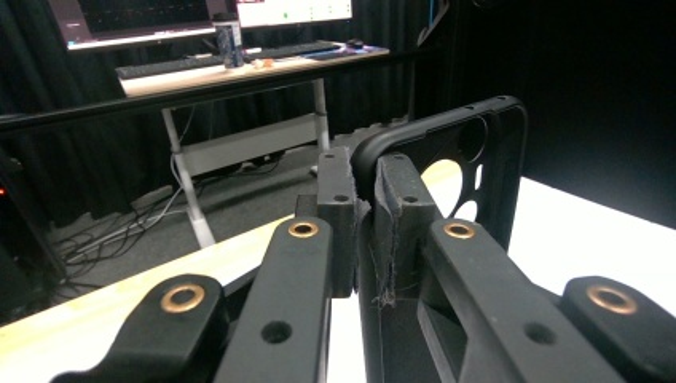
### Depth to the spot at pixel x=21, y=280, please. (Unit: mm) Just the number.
1198

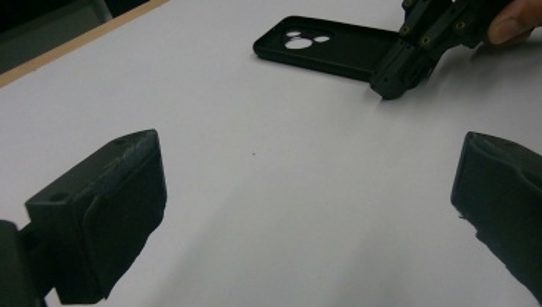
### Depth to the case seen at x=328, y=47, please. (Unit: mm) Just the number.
324

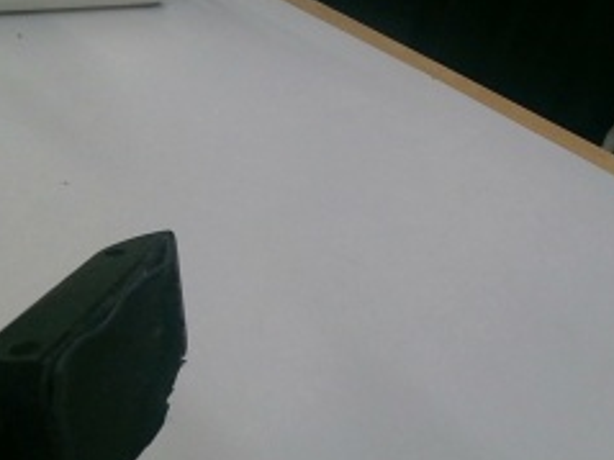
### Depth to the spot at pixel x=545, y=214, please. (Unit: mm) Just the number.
327

